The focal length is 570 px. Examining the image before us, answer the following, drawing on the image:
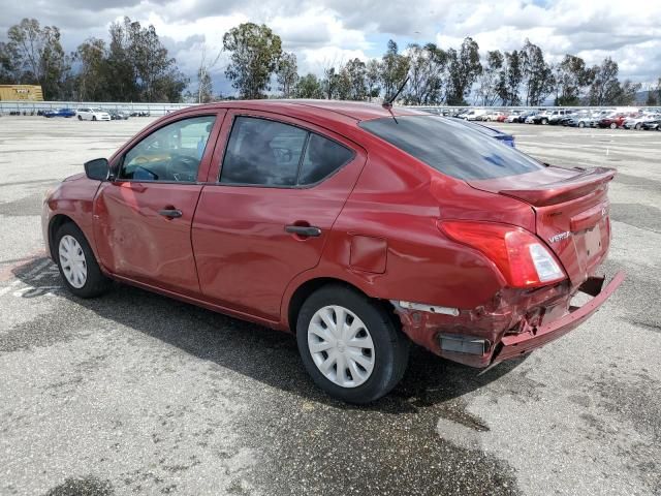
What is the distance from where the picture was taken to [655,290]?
5281mm

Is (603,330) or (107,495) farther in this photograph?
(603,330)

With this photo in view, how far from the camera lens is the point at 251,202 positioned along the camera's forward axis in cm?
344

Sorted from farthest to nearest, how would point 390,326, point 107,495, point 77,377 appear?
point 77,377
point 390,326
point 107,495

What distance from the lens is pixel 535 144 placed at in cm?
2714

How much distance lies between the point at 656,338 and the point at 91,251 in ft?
14.6

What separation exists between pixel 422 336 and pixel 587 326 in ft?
7.36

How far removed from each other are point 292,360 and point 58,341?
1746mm

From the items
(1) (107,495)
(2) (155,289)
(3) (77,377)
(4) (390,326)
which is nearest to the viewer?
(1) (107,495)

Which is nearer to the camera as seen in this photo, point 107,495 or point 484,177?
point 107,495

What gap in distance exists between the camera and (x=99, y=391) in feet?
11.2

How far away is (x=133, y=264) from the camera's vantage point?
427 centimetres

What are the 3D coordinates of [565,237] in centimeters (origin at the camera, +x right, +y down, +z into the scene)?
(121, -6, 292)

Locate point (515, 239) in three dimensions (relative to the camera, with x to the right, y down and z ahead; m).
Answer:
(0.88, -0.04, 2.68)

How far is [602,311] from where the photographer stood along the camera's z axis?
479 cm

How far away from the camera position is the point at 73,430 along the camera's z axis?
9.86ft

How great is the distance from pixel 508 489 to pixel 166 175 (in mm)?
2948

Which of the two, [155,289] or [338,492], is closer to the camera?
[338,492]

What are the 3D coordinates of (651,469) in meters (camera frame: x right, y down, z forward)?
(1.53, 1.06, 2.71)

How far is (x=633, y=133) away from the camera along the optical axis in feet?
134

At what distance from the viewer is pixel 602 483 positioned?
8.55ft

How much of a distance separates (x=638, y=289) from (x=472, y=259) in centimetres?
351

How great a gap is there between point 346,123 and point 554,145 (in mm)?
25740
